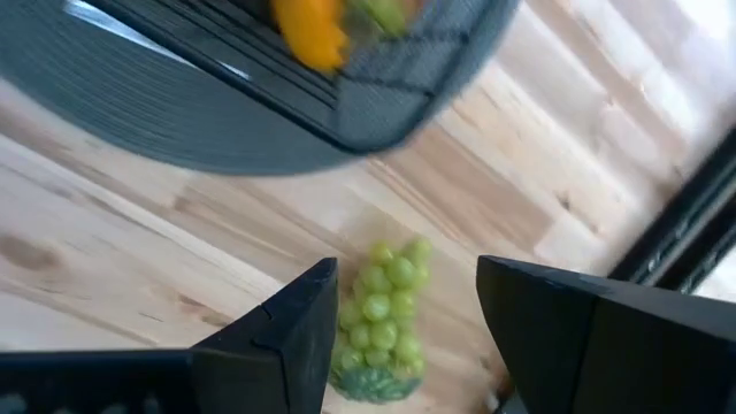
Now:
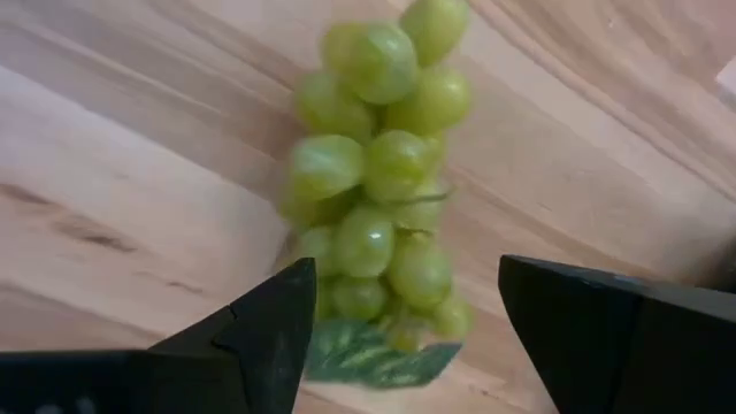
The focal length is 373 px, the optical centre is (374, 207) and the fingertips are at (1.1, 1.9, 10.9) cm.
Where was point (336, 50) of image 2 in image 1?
[379, 253]
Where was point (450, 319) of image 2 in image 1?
[418, 366]
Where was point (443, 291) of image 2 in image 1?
[416, 354]
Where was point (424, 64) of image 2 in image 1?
[414, 264]
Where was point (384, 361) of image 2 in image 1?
[389, 386]
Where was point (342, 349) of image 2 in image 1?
[372, 381]
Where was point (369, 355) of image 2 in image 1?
[383, 384]
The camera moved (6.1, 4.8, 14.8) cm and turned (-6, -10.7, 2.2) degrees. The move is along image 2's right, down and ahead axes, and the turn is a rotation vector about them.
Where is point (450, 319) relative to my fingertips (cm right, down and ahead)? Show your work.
Same point in image 1: (418, 366)
Lens distortion: small
Without the rotation = (418, 366) rotated by (6, 10.7, -2.2) degrees = (493, 324)
Disparity in x = 493 - 450 = 43 px
Pixels from centre = 493 - 374 = 119 px
Depth = (focal length · move right - pixels from centre · move ahead) / disparity = (373 · 6.1 - 119 · 14.8) / 43 = (2275.3 - 1761.2) / 43 = 514.1 / 43 = 12.0 cm
Right of the camera = (x - centre x) · depth / focal length = (450 - 374) · 12.0 / 373 = 2.4 cm
Down from the camera = (y - centre y) · depth / focal length = (319 - 207) · 12.0 / 373 = 3.6 cm
Offset = (right, down, depth) - fingertips = (2.4, 3.6, 12.0) - (1.1, 1.9, 10.9) = (1.3, 1.7, 1.1) cm
If I closed now, would that point be between the fingertips? no
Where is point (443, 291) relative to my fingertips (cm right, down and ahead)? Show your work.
Same point in image 1: (416, 354)
Lens distortion: small
Without the rotation = (416, 354) rotated by (6, 10.7, -2.2) degrees = (491, 312)
Disparity in x = 491 - 443 = 48 px
Pixels from centre = 491 - 374 = 117 px
Depth = (focal length · move right - pixels from centre · move ahead) / disparity = (373 · 6.1 - 117 · 14.8) / 48 = (2275.3 - 1731.6) / 48 = 543.7 / 48 = 11.3 cm
Right of the camera = (x - centre x) · depth / focal length = (443 - 374) · 11.3 / 373 = 2.1 cm
Down from the camera = (y - centre y) · depth / focal length = (291 - 207) · 11.3 / 373 = 2.5 cm
Offset = (right, down, depth) - fingertips = (2.1, 2.5, 11.3) - (1.1, 1.9, 10.9) = (1.0, 0.6, 0.4) cm
If I closed now, would that point be between the fingertips? yes
